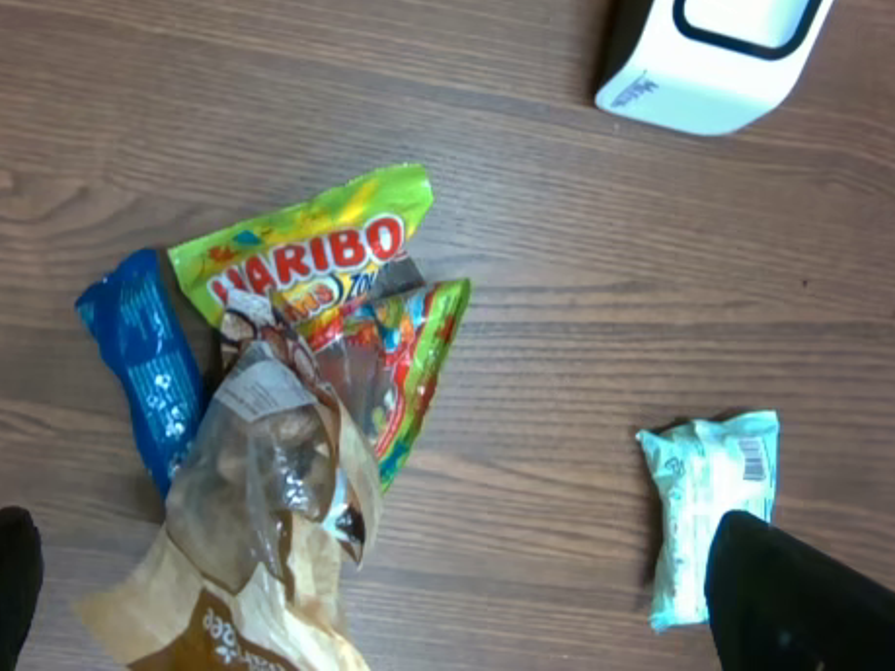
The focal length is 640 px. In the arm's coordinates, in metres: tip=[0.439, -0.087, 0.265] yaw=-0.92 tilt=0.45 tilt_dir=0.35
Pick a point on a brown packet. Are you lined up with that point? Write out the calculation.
Brown packet: at (227, 603)
Going straight down, the gripper lands at: (303, 382)
Error right in the image ≈ -0.033 m
Error up in the image ≈ -0.093 m
Image right, in the arm's axes = (cos(yaw), sin(yaw)) = (cos(-0.92), sin(-0.92)) = (0.606, -0.796)
Image up, in the arm's axes = (-sin(yaw), cos(yaw)) = (0.796, 0.606)
Move = error right × image right + error up × image up = -0.033 × (0.606, -0.796) + (-0.093) × (0.796, 0.606) = (-0.094, -0.030) m
Target = tip + move = (0.439, -0.087) + (-0.094, -0.030) = (0.345, -0.117) m
Length of the move = √((-0.094)² + (-0.030)²) = 0.099 m
Lined up (within 0.02 m)? 0.099 ≥ 0.02, so no
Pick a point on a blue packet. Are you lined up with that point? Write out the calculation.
Blue packet: at (121, 303)
Going straight down, the gripper lands at: (303, 382)
Error right in the image ≈ -0.085 m
Error up in the image ≈ 0.035 m
Image right, in the arm's axes = (cos(yaw), sin(yaw)) = (cos(-0.92), sin(-0.92)) = (0.606, -0.796)
Image up, in the arm's axes = (-sin(yaw), cos(yaw)) = (0.796, 0.606)
Move = error right × image right + error up × image up = -0.085 × (0.606, -0.796) + 0.035 × (0.796, 0.606) = (-0.024, 0.089) m
Target = tip + move = (0.439, -0.087) + (-0.024, 0.089) = (0.415, 0.002) m
Length of the move = √((-0.024)² + 0.089²) = 0.092 m
Lined up (within 0.02 m)? 0.092 ≥ 0.02, so no
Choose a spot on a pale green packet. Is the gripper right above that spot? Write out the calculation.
Pale green packet: at (710, 459)
Going straight down, the gripper lands at: (303, 382)
Error right in the image ≈ 0.235 m
Error up in the image ≈ -0.052 m
Image right, in the arm's axes = (cos(yaw), sin(yaw)) = (cos(-0.92), sin(-0.92)) = (0.606, -0.796)
Image up, in the arm's axes = (-sin(yaw), cos(yaw)) = (0.796, 0.606)
Move = error right × image right + error up × image up = 0.235 × (0.606, -0.796) + (-0.052) × (0.796, 0.606) = (0.101, -0.219) m
Target = tip + move = (0.439, -0.087) + (0.101, -0.219) = (0.540, -0.306) m
Length of the move = √(0.101² + (-0.219)²) = 0.241 m
Lined up (within 0.02 m)? 0.241 ≥ 0.02, so no
